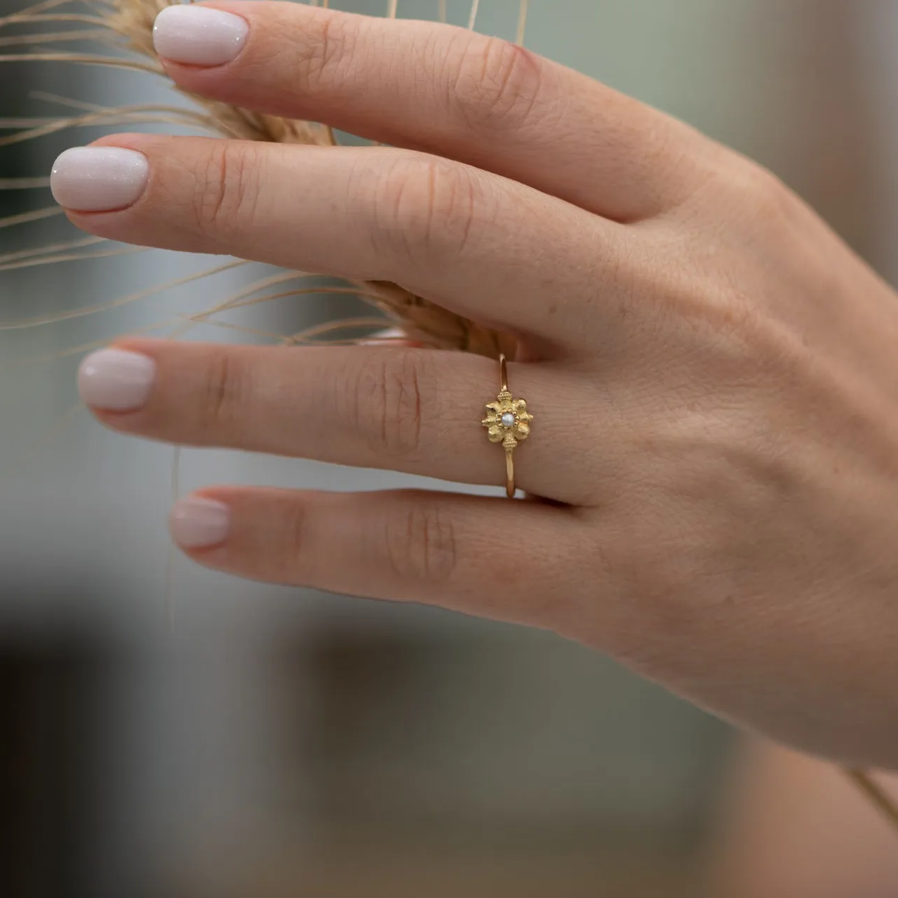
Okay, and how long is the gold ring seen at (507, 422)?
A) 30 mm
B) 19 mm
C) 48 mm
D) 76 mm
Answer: B) 19 mm
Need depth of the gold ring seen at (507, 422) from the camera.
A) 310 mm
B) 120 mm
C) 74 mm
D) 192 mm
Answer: D) 192 mm
